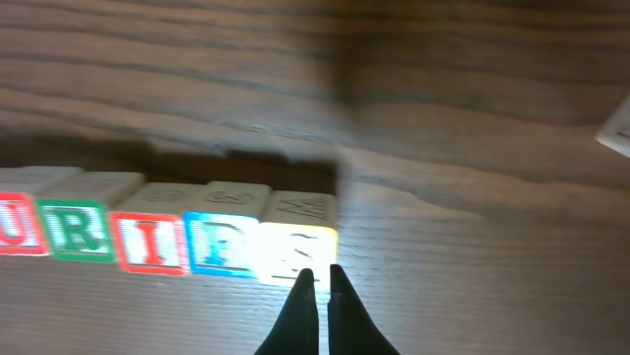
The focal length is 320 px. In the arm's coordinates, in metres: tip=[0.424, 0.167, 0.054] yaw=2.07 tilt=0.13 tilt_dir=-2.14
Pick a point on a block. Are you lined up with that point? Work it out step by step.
Block: pixel (223, 213)
Going straight down, the gripper lands at: (317, 240)
Gap right in the image ≈ -0.035 m
Gap up in the image ≈ 0.010 m
Image right, in the arm's axes = (cos(yaw), sin(yaw)) = (cos(2.07), sin(2.07)) = (-0.479, 0.878)
Image up, in the arm's axes = (-sin(yaw), cos(yaw)) = (-0.878, -0.479)
Move = gap right × image right + gap up × image up = -0.035 × (-0.479, 0.878) + 0.010 × (-0.878, -0.479) = (0.008, -0.036) m
Goal = tip + move = (0.424, 0.167) + (0.008, -0.036) = (0.432, 0.131) m
Distance to move = √(0.008² + (-0.036)²) = 0.037 m
Lined up (within 0.02 m)? 0.037 ≥ 0.02, so no
